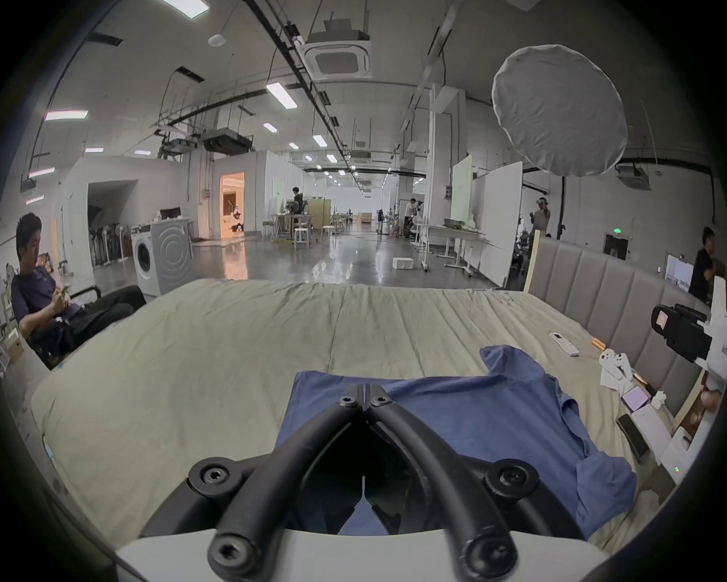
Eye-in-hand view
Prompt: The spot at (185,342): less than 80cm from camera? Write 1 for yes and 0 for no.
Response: 1

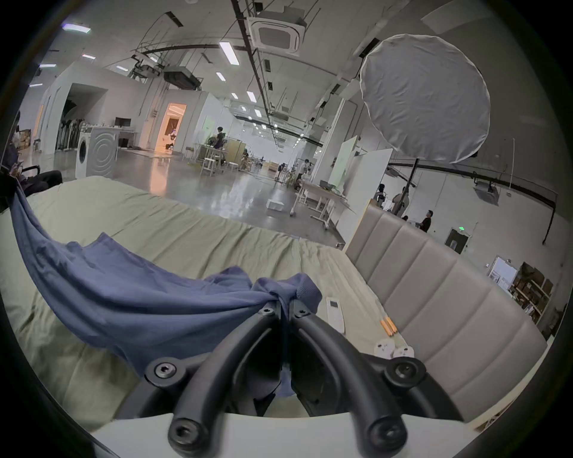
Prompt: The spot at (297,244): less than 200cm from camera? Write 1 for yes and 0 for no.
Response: 1

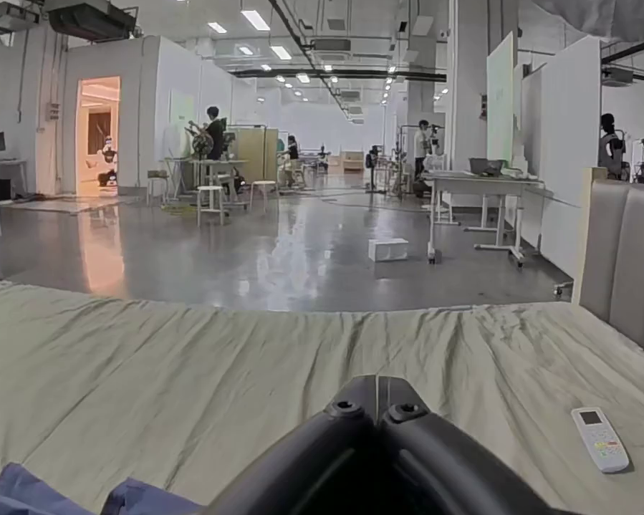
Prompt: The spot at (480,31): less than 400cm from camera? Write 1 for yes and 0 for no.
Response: 0

